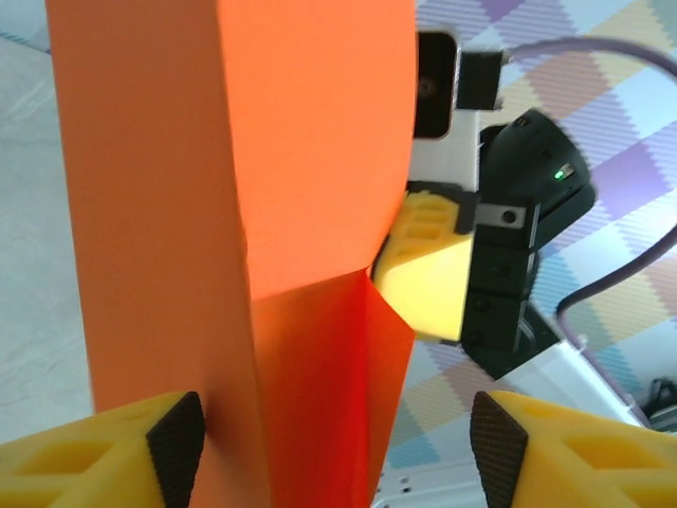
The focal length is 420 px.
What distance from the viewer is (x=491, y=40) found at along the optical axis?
53.4cm

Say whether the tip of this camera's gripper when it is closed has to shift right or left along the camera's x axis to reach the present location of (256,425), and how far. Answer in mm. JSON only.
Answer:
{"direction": "left", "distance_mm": 17}

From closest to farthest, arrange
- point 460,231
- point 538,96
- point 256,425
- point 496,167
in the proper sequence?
1. point 256,425
2. point 460,231
3. point 496,167
4. point 538,96

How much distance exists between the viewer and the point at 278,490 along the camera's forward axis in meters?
0.093

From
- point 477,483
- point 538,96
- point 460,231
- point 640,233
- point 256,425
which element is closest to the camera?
point 256,425

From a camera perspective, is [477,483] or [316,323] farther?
[477,483]

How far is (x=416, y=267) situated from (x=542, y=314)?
0.204 metres

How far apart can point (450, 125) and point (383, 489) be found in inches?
15.18

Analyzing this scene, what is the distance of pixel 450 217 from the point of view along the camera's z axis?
0.466 feet

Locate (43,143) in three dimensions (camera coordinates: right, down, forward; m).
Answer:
(-0.393, -0.152, 0.559)

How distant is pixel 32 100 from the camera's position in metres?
0.585

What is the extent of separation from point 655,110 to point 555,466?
0.512 m

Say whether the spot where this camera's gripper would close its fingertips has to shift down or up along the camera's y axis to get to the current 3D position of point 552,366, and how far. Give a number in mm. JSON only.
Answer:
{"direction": "down", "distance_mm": 45}

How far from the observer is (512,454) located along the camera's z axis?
0.076 meters

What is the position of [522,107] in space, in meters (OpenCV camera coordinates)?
(0.229, -0.178, 0.497)

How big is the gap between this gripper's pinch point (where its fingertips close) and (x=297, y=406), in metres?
0.010

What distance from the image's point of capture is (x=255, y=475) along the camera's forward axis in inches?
3.68

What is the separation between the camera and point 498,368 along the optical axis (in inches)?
11.17

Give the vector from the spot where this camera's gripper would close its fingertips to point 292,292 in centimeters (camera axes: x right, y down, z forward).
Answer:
(-1.0, -2.7, 0.2)

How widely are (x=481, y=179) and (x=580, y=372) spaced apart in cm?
17.7

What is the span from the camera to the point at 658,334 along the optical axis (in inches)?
16.95

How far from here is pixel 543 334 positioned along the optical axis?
0.281 meters

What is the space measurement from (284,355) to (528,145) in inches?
8.23

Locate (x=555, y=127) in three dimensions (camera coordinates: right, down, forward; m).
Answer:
(0.127, -0.072, 0.233)

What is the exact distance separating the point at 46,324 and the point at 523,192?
0.457m

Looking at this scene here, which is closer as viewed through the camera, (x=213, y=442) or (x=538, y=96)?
(x=213, y=442)

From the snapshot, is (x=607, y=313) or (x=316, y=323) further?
(x=607, y=313)
